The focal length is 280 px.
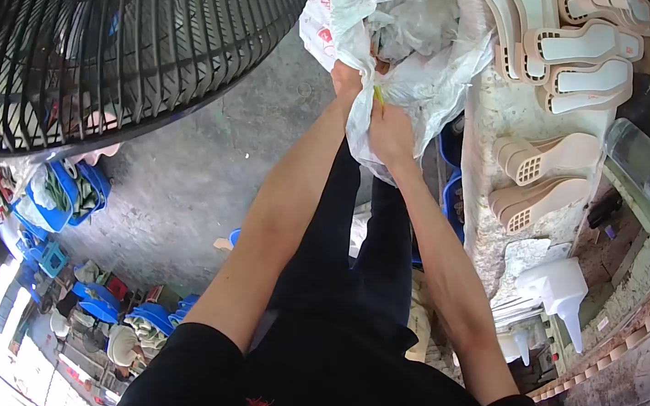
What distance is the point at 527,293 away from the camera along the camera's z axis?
0.623m

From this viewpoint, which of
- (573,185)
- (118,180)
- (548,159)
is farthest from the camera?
(118,180)

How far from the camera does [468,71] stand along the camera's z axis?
0.350m

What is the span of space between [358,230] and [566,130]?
3.406 feet

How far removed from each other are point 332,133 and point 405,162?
0.383ft

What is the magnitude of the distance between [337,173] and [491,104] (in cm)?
38.8

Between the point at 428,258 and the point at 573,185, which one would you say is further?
the point at 573,185

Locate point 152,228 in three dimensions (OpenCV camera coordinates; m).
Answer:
(-1.383, 0.195, 1.943)

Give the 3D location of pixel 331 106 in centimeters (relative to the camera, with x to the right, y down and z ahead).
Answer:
(0.8, -15.0, 42.2)

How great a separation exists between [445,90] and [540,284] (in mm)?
594

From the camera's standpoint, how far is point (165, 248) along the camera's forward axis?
2.090 meters

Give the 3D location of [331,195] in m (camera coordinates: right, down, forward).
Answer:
(0.015, -0.017, 0.652)

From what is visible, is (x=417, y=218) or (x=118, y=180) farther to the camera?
(x=118, y=180)

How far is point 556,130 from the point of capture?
0.367m

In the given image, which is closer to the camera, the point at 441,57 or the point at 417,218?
the point at 417,218

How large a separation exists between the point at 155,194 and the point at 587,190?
2.162m

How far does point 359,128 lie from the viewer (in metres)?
0.417

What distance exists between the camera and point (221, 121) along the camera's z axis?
128.2 centimetres

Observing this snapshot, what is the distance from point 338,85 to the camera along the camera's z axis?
18.29 inches

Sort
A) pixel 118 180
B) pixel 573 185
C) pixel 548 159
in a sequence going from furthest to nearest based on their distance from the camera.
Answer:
1. pixel 118 180
2. pixel 573 185
3. pixel 548 159

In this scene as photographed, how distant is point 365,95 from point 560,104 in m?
0.325

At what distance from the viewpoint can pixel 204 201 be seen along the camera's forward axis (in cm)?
158.7

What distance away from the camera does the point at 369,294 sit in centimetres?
52.2
